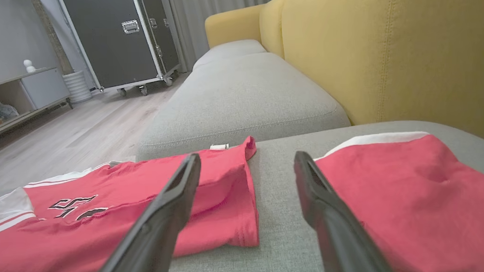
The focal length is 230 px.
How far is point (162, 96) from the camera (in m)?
2.356
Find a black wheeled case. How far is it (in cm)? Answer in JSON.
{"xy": [117, 25], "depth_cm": 220.4}
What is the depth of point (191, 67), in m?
3.457
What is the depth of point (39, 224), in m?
0.256
